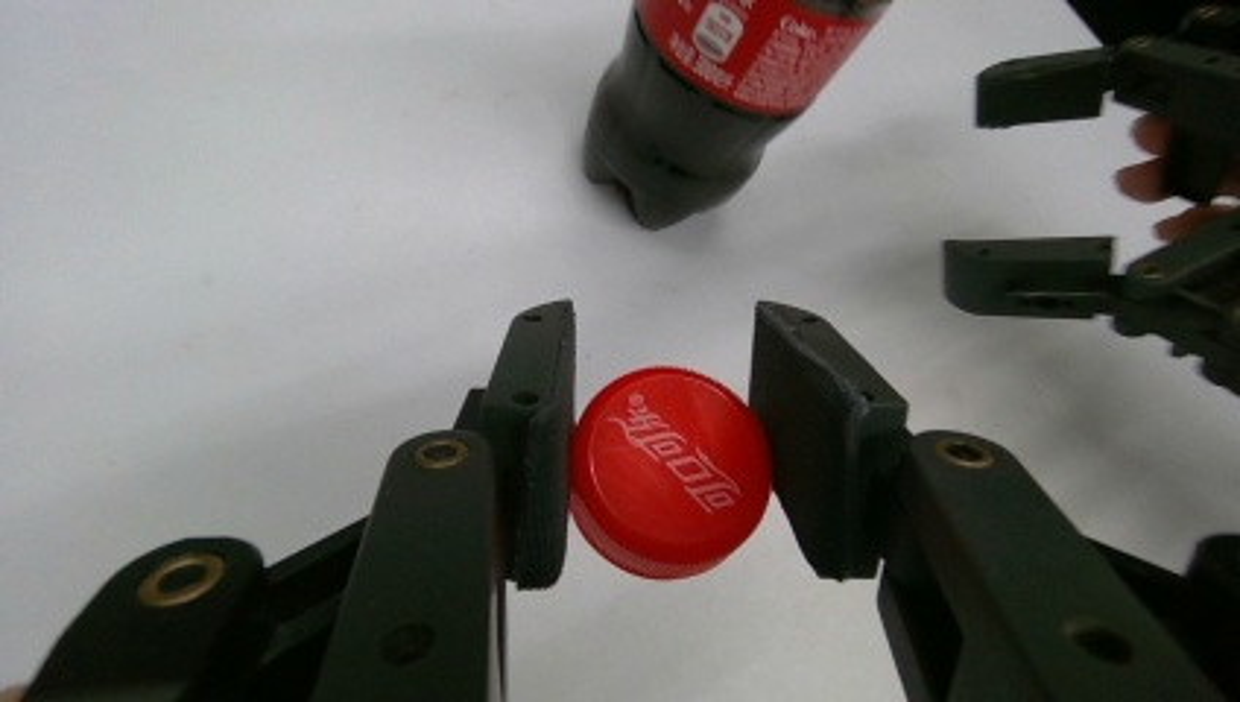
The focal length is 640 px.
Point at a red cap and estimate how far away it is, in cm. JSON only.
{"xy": [668, 440], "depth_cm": 9.0}
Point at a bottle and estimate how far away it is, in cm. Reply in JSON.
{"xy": [726, 65], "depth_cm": 16.4}
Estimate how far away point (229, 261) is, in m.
0.173
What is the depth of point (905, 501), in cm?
7.3
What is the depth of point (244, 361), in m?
0.165
